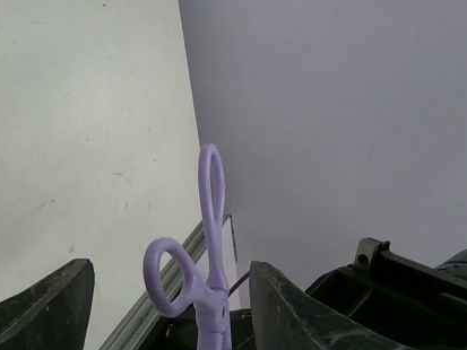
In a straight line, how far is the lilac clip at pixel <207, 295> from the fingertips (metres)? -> I estimate 0.033 m.
